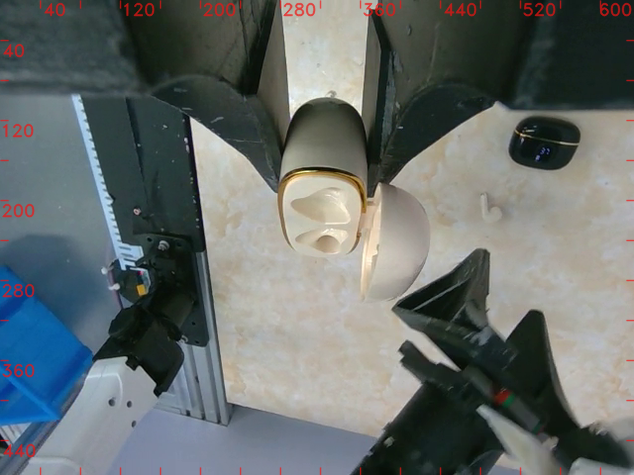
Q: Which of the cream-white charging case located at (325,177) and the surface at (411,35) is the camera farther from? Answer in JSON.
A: {"answer": "cream-white charging case located at (325,177)"}
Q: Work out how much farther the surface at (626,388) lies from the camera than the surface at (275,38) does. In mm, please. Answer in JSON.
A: {"answer_mm": 423}
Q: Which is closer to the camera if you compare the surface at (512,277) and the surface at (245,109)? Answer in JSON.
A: {"answer": "surface at (245,109)"}
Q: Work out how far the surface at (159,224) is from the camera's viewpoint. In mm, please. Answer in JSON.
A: {"answer_mm": 534}
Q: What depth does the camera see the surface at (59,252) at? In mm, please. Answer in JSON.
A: {"answer_mm": 611}
